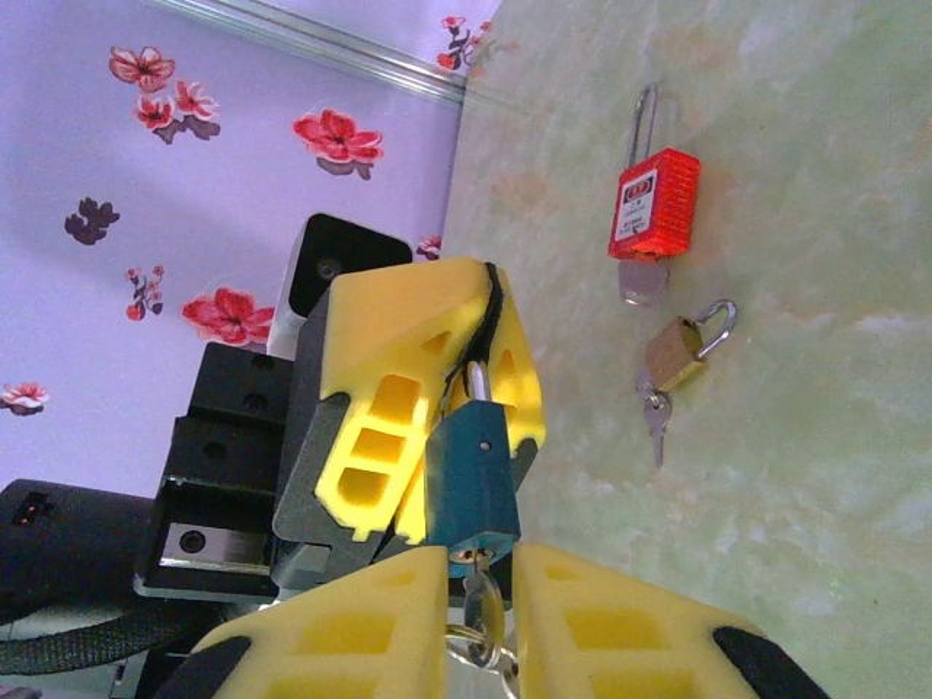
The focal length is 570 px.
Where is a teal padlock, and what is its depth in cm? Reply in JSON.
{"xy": [474, 474], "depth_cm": 9.6}
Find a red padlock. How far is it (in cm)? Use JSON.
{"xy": [653, 204], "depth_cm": 26.1}
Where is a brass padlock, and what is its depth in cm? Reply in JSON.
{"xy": [677, 350], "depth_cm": 24.3}
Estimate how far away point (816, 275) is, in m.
0.198
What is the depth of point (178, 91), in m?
0.690
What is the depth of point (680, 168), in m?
0.262
